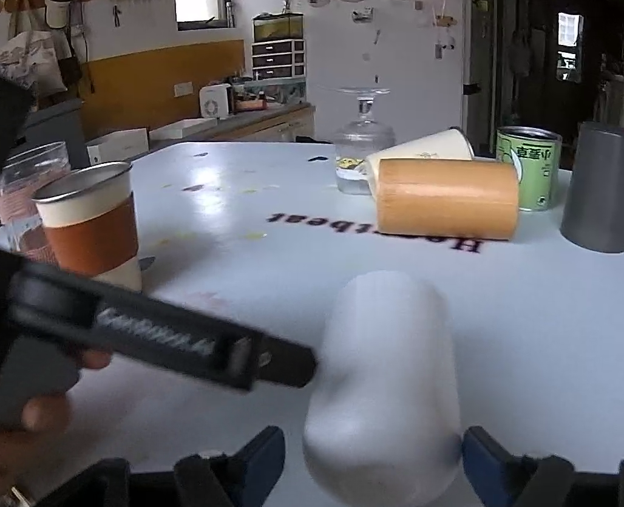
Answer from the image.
Depth reading at the point at (271, 416)? In mm, please. No need to be exact. Don't use digits.
Answer:
Two hundred thirteen millimetres.
What is the distance between the camera and the point at (371, 62)? In mm, please. No need to be exact. Don't use digits.
Answer:
Two thousand seven hundred eighty-four millimetres.
How far off is the point at (317, 82) from the point at (87, 388)? In mm, please. No need to be exact. Don't use digits.
Answer:
Three thousand sixty-two millimetres.
Which is farther from the spot the photo was taken from, the point at (317, 82) or the point at (87, 388)?
Answer:
The point at (317, 82).
When you look at this picture and think about how far things are from the camera, which would you say is nearer, the point at (482, 240) or the point at (193, 9)?
Answer:
The point at (482, 240).
In this picture, how far from the camera is the point at (393, 394)? In mm, please. No need to be exact. Don't use digits.
Answer:
One hundred twenty millimetres.
Taking depth into account, what's the distance between the point at (271, 416) and the point at (371, 62)? In mm, please. No need to be exact. Don't use digits.
Answer:
Two thousand nine hundred twenty-six millimetres.
